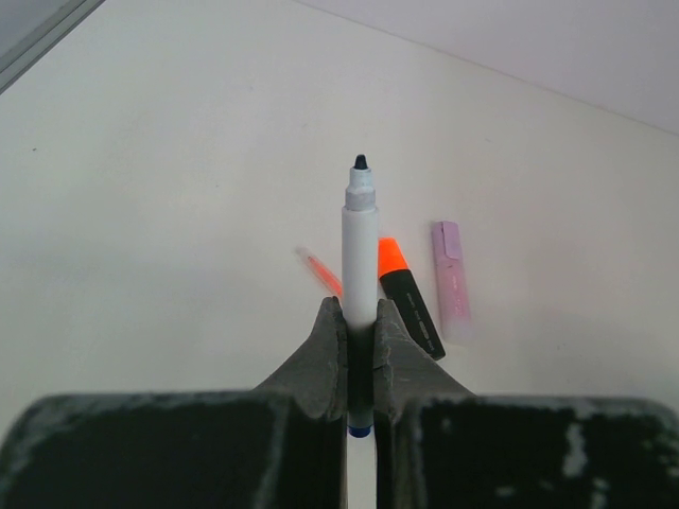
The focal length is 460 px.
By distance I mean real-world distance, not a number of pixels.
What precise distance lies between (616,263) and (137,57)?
0.529m

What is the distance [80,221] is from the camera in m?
0.335

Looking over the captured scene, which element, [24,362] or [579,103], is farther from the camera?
[579,103]

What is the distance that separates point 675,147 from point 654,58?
0.147 m

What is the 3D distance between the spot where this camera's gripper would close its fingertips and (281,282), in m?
0.202

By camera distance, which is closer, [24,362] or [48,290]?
[24,362]

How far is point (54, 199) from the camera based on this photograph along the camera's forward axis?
34.1 cm

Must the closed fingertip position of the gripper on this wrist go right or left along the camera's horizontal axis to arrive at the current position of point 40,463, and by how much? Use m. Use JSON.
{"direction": "left", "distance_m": 0.029}

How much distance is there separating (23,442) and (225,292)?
300mm

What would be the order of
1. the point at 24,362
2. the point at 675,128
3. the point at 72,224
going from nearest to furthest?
the point at 24,362, the point at 72,224, the point at 675,128

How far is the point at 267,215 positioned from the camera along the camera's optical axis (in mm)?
381

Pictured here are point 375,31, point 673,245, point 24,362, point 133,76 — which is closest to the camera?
point 24,362

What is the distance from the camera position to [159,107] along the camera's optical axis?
426 mm

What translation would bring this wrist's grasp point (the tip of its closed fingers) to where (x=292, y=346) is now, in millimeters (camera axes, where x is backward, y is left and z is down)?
(-166, 40, 45)

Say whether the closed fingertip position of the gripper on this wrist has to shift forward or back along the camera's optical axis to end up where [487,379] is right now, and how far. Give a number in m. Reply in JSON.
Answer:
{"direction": "forward", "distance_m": 0.187}

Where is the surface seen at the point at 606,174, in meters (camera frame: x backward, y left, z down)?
(-0.556, -0.340, -0.102)

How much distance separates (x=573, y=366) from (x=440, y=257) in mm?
142

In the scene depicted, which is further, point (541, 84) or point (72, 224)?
point (541, 84)

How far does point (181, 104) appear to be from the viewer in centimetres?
43.6

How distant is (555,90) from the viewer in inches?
25.36

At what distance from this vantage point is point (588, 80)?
622mm

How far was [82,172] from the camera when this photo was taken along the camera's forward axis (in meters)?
0.361

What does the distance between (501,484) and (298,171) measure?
40.4cm

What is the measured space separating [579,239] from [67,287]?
459 millimetres

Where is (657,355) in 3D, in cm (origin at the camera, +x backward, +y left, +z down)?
(-39.1, -28.9, 9.2)

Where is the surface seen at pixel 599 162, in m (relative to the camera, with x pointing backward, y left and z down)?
(-0.568, -0.339, -0.119)

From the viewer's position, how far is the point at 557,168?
534 mm
